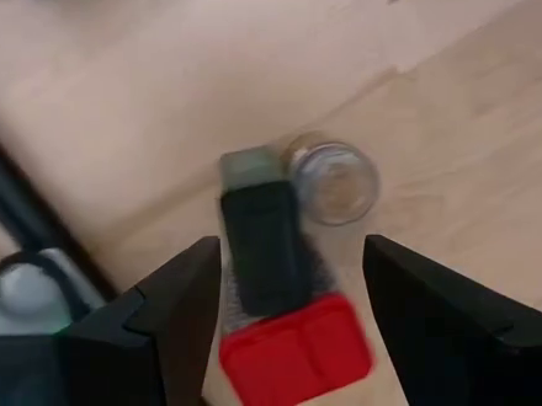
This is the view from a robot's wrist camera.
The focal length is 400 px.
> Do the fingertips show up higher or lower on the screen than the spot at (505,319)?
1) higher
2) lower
1
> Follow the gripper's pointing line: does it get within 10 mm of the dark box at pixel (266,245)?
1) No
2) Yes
1
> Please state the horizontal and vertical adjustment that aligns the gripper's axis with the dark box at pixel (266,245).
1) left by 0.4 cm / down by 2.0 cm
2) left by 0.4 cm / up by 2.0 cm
1
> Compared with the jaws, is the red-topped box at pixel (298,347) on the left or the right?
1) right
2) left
1
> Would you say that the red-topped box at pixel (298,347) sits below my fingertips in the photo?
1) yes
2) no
1
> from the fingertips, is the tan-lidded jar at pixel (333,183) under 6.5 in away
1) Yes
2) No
1
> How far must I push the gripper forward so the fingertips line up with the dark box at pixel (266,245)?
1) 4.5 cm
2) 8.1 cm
1
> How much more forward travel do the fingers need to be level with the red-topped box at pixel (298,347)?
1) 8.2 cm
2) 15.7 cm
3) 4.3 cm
3
